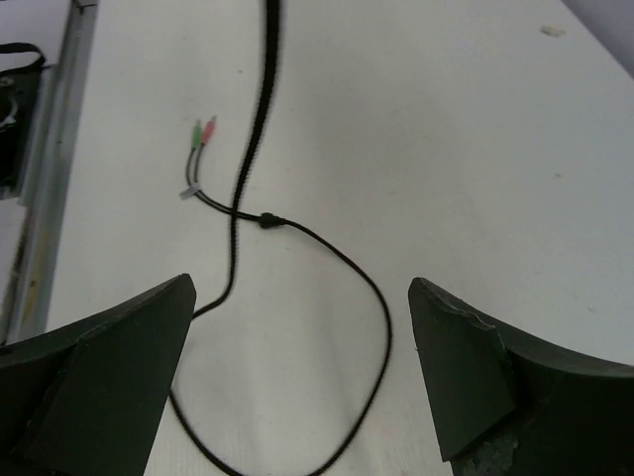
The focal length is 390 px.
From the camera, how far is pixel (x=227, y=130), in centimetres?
Around 46.4cm.
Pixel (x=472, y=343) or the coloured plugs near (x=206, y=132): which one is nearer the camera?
That's pixel (x=472, y=343).
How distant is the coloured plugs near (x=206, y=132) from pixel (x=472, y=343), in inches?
About 17.1in apart.
